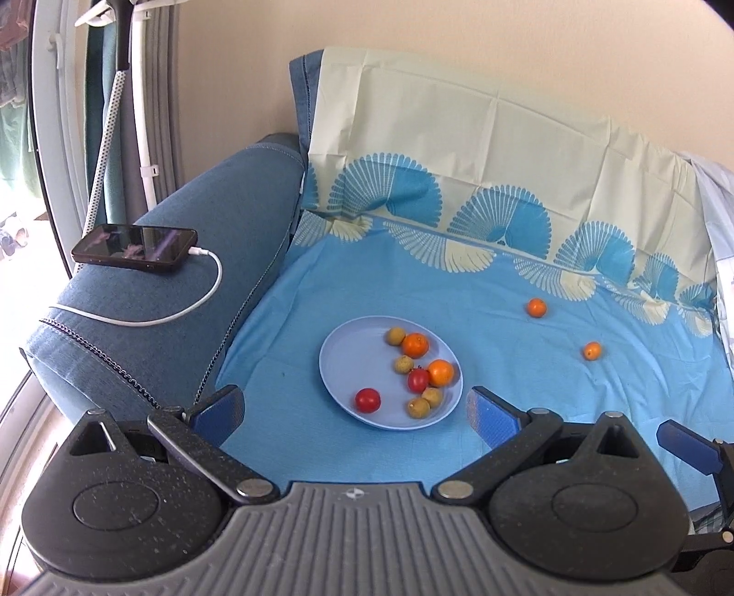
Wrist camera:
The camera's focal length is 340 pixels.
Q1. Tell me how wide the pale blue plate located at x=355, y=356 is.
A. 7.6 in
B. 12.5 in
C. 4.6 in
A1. A. 7.6 in

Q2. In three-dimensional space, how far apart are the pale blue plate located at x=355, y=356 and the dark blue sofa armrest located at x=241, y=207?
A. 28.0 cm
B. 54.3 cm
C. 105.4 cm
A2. A. 28.0 cm

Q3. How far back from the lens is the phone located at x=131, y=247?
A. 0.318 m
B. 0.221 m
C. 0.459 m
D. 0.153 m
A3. A. 0.318 m

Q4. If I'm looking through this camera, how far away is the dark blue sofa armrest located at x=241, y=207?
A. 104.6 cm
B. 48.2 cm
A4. B. 48.2 cm

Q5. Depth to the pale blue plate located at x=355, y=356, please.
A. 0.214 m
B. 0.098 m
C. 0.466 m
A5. C. 0.466 m

